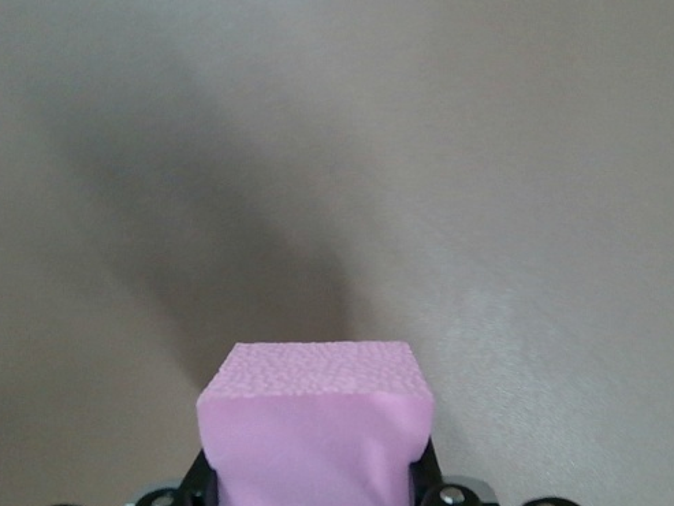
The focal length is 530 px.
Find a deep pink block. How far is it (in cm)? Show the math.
Pixel: (315, 428)
Edge pixels: (209, 460), (414, 460)
Apparent size = 414 − 209 = 205 px
Real size ≈ 5.1 cm
Distance = focal length × real size / apparent size = 530 × 5.1 / 205 = 13.2 cm
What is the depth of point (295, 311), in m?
0.239
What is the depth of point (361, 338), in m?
0.240
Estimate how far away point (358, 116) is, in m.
0.237
